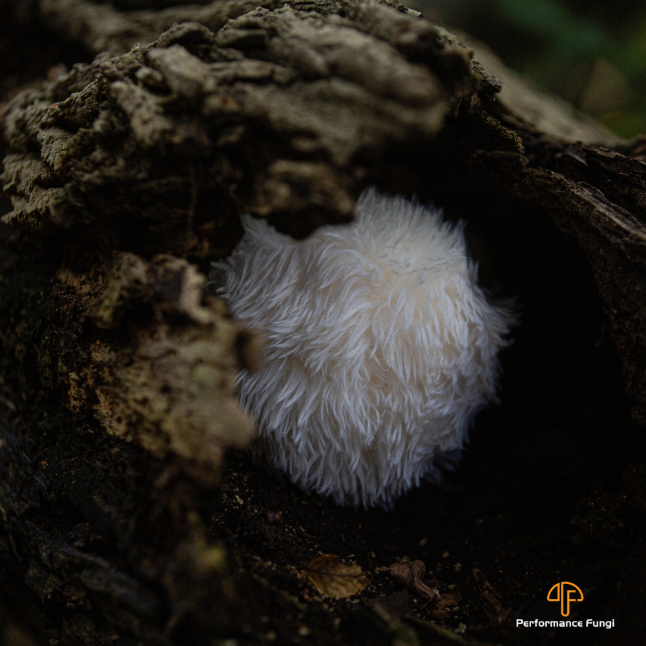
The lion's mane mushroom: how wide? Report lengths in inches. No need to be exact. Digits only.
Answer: 6
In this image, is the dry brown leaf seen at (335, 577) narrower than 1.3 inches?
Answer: Yes
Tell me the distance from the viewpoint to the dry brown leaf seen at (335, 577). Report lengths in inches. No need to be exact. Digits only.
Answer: 11
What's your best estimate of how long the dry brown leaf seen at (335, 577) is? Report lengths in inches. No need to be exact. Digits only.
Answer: 1
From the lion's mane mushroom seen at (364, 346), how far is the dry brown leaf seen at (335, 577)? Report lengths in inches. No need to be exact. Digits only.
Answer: 4
